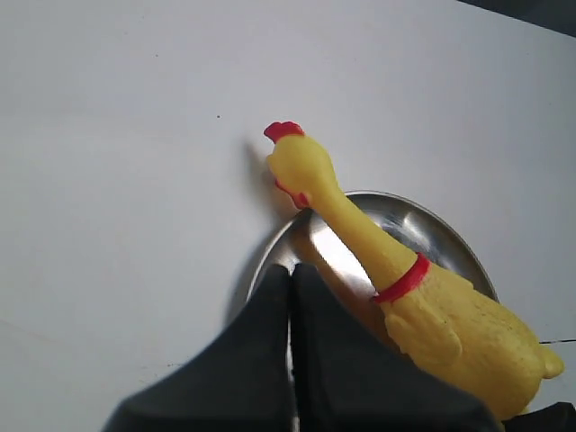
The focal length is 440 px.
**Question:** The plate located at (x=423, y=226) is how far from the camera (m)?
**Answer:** 0.412 metres

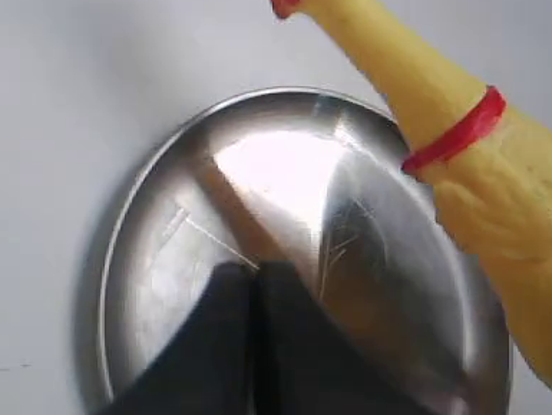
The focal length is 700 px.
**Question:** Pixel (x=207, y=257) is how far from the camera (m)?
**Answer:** 0.373 metres

